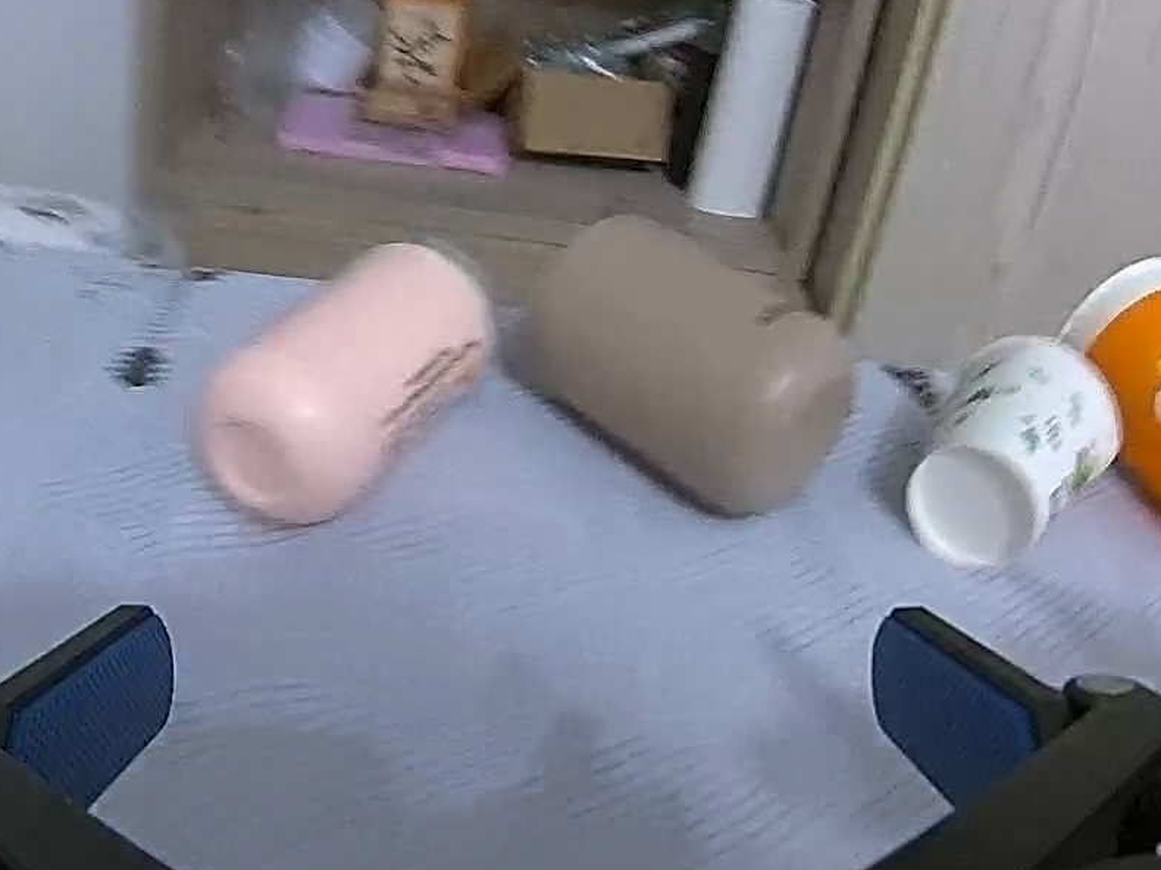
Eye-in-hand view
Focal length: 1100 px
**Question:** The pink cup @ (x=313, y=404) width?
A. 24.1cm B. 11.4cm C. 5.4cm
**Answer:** C

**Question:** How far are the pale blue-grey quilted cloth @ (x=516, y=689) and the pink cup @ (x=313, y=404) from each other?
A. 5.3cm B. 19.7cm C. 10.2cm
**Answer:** C

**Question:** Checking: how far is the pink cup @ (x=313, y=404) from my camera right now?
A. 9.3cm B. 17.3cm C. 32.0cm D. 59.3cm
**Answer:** C

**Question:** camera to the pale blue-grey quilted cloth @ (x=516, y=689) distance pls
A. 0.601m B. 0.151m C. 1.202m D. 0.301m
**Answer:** D

